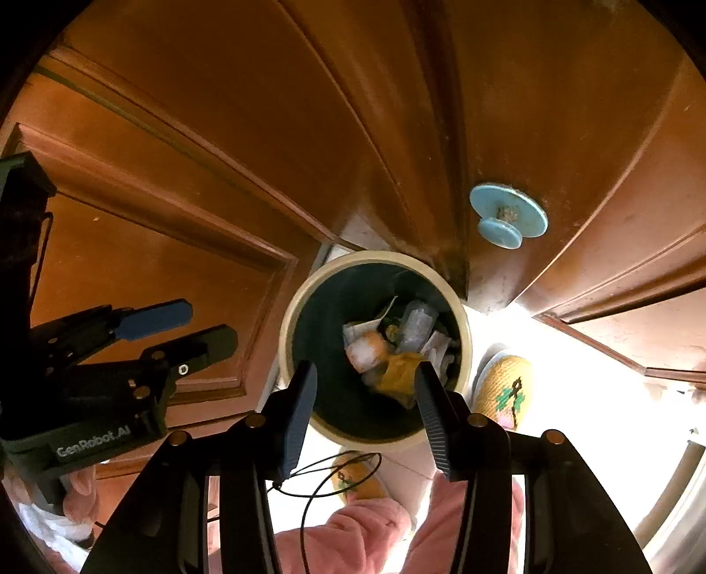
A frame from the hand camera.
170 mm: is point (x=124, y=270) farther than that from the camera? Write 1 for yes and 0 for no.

1

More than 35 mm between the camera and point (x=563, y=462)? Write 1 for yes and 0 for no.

1

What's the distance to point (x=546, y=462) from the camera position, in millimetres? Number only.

57

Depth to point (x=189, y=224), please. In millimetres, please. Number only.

323

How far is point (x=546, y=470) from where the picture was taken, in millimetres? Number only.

55

